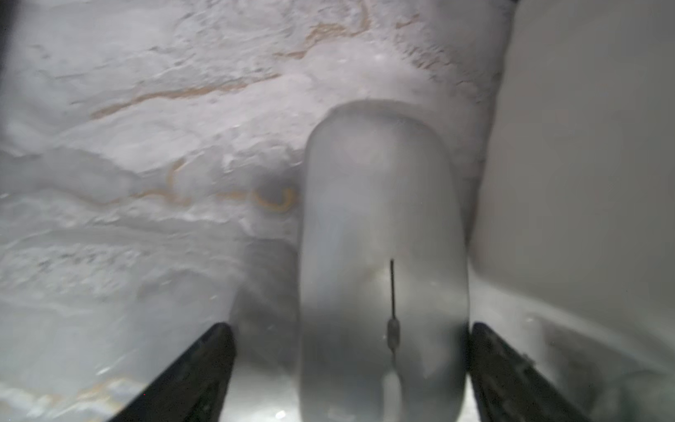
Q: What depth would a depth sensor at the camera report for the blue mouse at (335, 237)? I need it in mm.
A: Blue mouse not found
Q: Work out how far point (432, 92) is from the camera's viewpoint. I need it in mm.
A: 119
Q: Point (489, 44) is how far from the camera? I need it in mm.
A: 122
